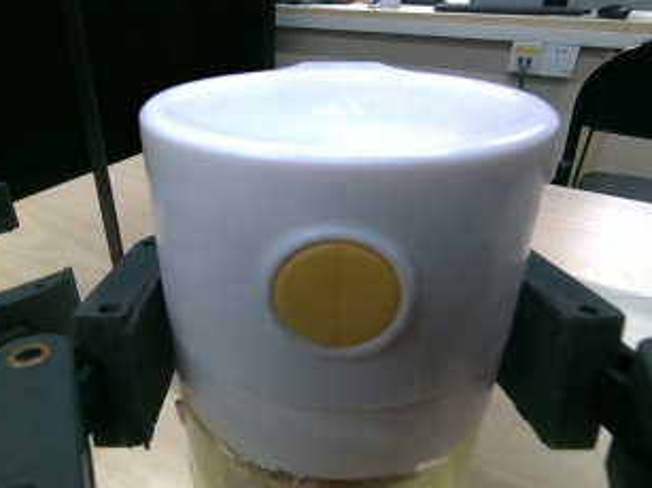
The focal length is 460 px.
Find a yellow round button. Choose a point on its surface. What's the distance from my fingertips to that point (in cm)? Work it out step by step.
Where the fingertips would meet: pixel (321, 258), depth: about 11.2 cm
Yellow round button: pixel (334, 291), depth: about 5.6 cm
Ahead = object depth - fingertip depth = 5.6 - 11.2 = -5.6 cm
Right of the fingertips: about -0.3 cm
Down from the fingertips: about 0.1 cm
Total distance = sqrt(ahead^2 + right^2 + down^2) = sqrt((-5.6)^2 + (-0.3)^2 + 0.1^2) = 5.6 cm
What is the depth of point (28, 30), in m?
1.185
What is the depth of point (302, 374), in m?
0.062
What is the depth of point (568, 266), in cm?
34.4
